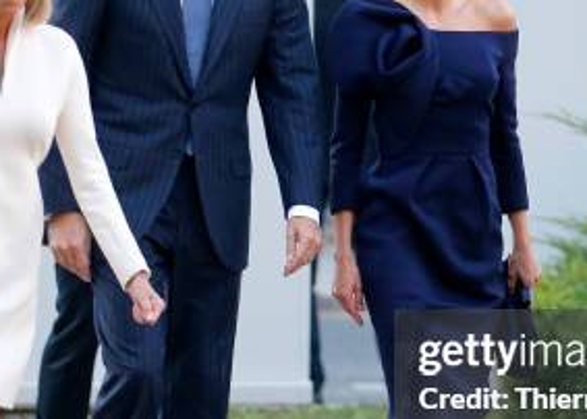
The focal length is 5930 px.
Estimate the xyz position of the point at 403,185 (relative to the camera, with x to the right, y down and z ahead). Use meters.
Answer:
(0.27, -0.06, 14.80)

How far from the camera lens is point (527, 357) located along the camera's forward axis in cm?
2124

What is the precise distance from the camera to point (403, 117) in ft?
48.6

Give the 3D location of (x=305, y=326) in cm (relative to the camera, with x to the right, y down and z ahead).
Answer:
(5, 49, 2478)

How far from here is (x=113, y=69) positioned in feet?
47.6

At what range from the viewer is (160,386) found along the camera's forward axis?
14233 mm

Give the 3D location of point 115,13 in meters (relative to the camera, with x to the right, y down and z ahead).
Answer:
(-0.44, -0.48, 14.49)

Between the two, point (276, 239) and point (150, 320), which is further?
point (276, 239)

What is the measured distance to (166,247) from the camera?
14.4 metres

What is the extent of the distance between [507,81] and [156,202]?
1183 millimetres

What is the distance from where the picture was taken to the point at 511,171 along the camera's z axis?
15212 millimetres

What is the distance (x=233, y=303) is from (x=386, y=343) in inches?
15.5

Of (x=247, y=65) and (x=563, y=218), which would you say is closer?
(x=247, y=65)

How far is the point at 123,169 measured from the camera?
14.4m

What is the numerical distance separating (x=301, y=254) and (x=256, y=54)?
602 millimetres

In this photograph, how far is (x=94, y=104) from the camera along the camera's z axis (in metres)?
14.6

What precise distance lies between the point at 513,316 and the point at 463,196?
0.48 metres

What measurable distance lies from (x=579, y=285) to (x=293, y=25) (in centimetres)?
818

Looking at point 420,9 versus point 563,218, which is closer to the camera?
point 420,9

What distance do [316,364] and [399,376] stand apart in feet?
38.9

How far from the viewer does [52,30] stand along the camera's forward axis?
1358cm
